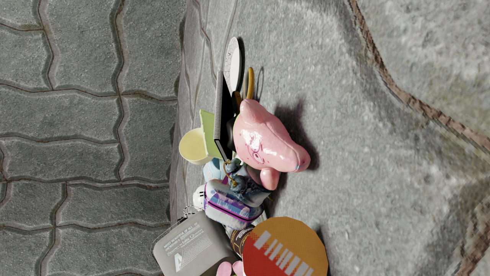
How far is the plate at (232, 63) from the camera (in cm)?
106.9
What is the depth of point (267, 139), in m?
0.599
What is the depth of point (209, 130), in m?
0.987
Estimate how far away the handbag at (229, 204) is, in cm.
79.5
